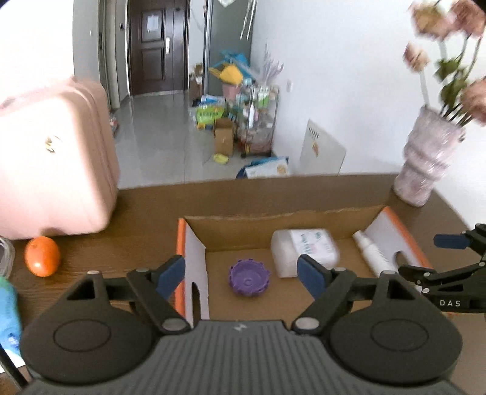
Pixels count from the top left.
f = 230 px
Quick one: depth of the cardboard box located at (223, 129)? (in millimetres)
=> about 1912 mm
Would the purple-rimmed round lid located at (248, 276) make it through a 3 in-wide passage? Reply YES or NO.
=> YES
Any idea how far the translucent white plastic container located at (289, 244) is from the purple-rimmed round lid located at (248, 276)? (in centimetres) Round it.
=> about 7 cm
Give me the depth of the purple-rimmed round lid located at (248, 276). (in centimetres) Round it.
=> about 28 cm
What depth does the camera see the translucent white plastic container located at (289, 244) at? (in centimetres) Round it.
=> about 29 cm
